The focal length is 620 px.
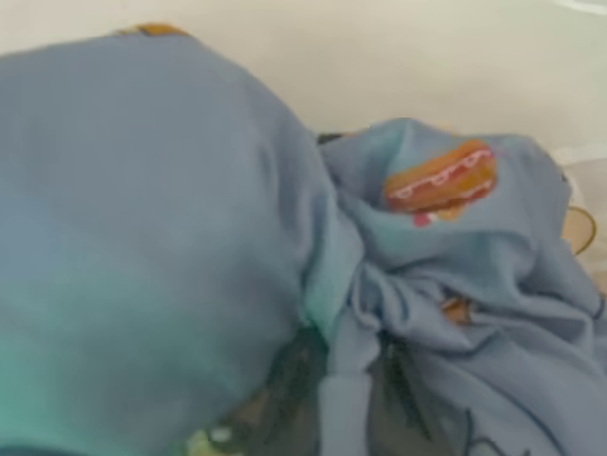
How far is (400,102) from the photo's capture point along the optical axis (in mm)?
150

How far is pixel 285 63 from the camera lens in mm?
154

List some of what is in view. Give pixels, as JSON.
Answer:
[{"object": "bunched blue printed clothes", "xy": [41, 222]}]

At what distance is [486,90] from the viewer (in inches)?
5.71

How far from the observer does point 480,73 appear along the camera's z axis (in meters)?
0.144
